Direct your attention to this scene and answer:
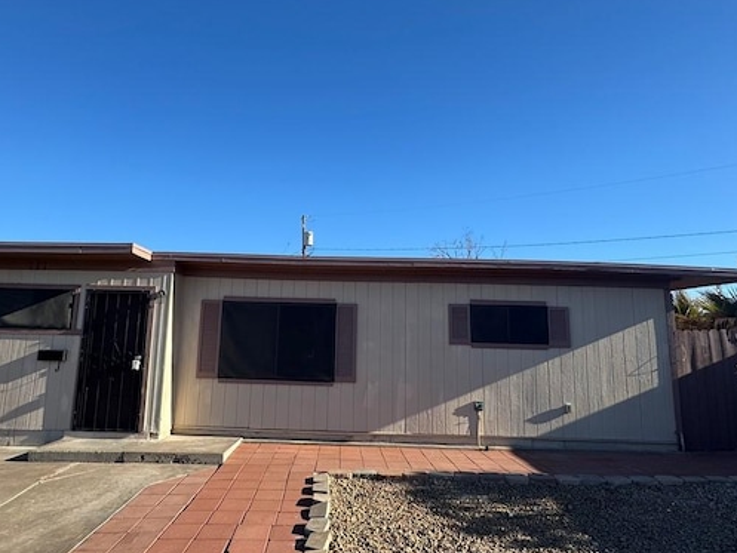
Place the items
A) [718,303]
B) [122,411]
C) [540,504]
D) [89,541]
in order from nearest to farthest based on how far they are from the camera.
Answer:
[89,541], [540,504], [122,411], [718,303]

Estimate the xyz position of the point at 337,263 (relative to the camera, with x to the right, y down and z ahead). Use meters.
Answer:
(-0.44, -0.19, 6.89)

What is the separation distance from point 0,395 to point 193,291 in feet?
9.24

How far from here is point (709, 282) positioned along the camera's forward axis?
7.69 m

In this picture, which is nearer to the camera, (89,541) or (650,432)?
(89,541)

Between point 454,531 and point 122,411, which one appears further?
point 122,411

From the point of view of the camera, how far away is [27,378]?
21.4ft

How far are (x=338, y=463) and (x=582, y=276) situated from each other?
425cm

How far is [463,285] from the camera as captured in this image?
7.26 meters

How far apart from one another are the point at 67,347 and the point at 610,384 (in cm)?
744

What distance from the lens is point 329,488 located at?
4.74m

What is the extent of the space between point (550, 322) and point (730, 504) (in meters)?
2.95

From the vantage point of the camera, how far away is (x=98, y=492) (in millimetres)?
4473

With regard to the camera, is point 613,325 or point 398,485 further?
point 613,325

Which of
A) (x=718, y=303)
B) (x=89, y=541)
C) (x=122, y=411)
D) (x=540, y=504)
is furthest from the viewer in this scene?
(x=718, y=303)

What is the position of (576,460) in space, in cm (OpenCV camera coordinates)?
(254, 226, 638)

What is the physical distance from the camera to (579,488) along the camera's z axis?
509cm

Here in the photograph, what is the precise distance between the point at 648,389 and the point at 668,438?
2.25 ft

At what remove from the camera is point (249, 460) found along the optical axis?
5.84 m

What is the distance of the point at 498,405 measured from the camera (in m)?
7.07

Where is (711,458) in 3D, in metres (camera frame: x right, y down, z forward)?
(4.34, 2.31, 6.68)

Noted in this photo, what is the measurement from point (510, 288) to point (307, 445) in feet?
11.8

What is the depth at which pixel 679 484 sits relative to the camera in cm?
530
